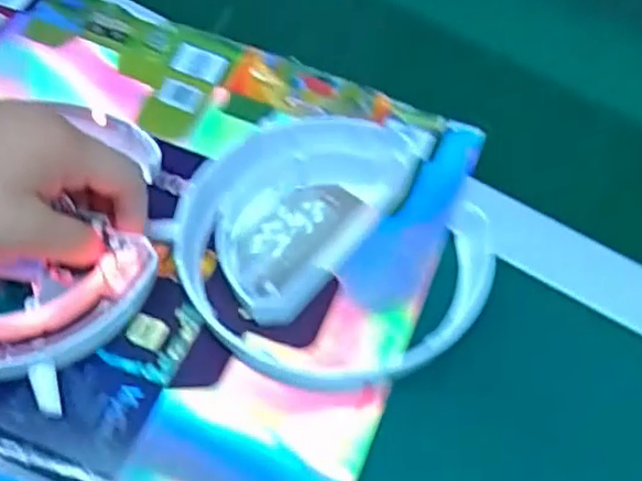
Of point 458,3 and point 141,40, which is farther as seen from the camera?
point 458,3

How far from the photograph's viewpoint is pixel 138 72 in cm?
46.0

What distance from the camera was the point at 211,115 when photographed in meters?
0.447

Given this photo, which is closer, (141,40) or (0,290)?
(0,290)

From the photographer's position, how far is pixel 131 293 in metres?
0.348

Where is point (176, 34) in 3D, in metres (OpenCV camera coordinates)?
(-0.092, -0.130, 0.470)

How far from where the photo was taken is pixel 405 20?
0.726 meters

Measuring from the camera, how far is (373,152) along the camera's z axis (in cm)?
40.1

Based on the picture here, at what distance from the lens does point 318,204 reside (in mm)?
402

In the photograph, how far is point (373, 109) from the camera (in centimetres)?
44.6

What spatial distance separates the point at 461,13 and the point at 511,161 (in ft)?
1.076

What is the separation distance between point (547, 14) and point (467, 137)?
0.356 m

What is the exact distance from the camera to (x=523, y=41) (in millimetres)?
757

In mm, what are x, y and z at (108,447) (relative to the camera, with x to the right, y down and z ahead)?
(-98, 95, 331)

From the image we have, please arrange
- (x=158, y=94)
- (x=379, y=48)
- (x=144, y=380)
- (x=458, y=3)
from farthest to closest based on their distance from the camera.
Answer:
(x=379, y=48) > (x=458, y=3) > (x=158, y=94) > (x=144, y=380)

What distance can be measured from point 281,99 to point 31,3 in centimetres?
17.4

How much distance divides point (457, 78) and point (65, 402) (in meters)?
0.617

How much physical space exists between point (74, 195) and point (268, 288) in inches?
3.97

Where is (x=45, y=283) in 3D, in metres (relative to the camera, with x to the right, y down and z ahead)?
(-0.128, 0.020, 0.338)

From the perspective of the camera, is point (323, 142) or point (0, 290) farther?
point (323, 142)

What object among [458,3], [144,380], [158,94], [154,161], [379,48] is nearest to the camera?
[144,380]

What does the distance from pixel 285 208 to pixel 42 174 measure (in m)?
0.131

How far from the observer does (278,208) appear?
1.297 ft
